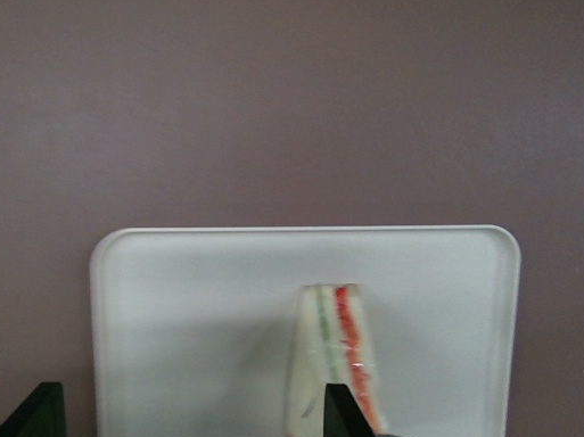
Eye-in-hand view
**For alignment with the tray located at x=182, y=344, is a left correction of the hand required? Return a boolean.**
True

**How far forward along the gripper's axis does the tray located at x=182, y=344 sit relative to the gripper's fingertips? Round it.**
Approx. 8 inches.

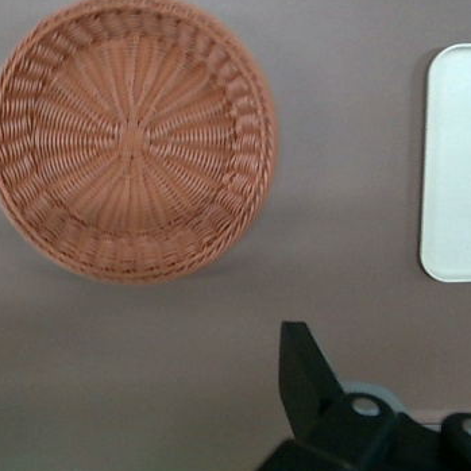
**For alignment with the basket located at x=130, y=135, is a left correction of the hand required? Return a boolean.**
True

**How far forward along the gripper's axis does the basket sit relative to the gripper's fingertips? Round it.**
Approx. 16 inches.

